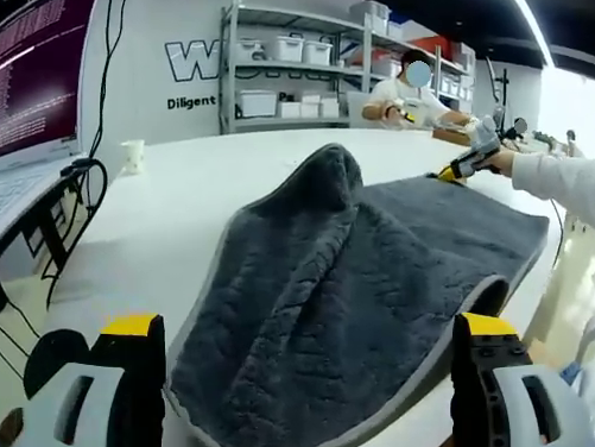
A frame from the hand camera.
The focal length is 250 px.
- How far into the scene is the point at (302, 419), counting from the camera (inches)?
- about 4.6 in
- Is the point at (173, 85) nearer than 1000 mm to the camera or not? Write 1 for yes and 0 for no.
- 0
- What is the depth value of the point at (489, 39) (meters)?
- about 3.013 m
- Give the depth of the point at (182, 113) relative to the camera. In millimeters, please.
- about 2348 mm
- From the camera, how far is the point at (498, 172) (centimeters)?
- about 43.2 cm
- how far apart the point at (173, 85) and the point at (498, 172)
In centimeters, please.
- about 284.3 cm
